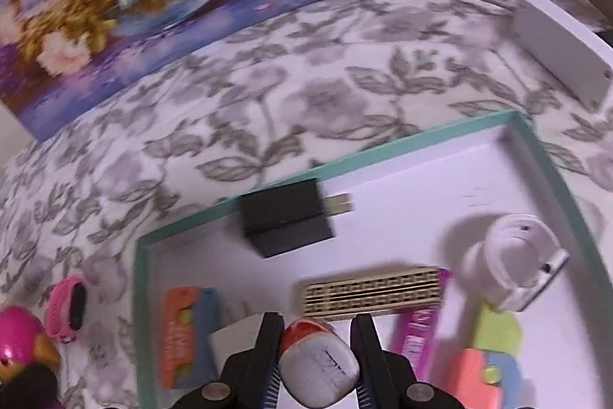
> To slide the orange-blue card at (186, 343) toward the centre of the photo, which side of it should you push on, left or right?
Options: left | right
left
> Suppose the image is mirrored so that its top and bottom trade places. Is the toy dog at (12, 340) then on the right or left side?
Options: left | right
left
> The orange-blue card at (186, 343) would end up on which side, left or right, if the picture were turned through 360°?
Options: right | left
left
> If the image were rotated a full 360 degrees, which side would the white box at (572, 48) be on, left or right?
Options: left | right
right
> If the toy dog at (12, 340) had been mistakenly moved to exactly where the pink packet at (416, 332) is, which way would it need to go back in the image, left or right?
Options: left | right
left
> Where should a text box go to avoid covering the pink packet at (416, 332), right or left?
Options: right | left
left
